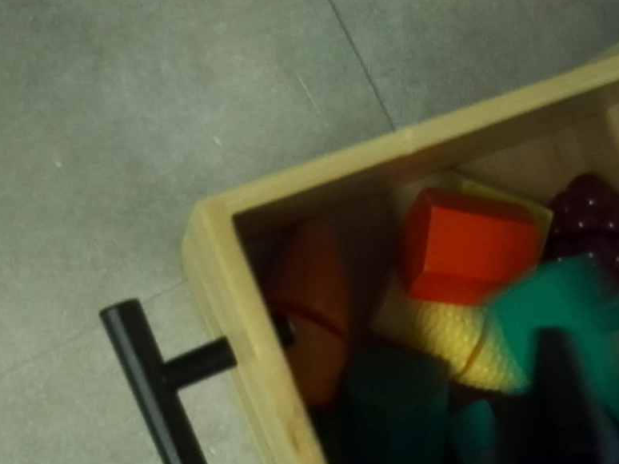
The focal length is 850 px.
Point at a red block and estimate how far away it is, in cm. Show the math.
Position in the image: (472, 235)
Edges: (403, 239), (537, 262)
Span in the image = sqrt((537 - 403)**2 + (262 - 239)**2) = 136 px
True span ~ 4.8 cm
Depth = focal length * true span / span in the image = 850 * 4.8 / 136 = 30.0 cm
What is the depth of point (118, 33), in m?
0.33
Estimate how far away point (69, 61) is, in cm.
32.5
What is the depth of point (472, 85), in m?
0.37
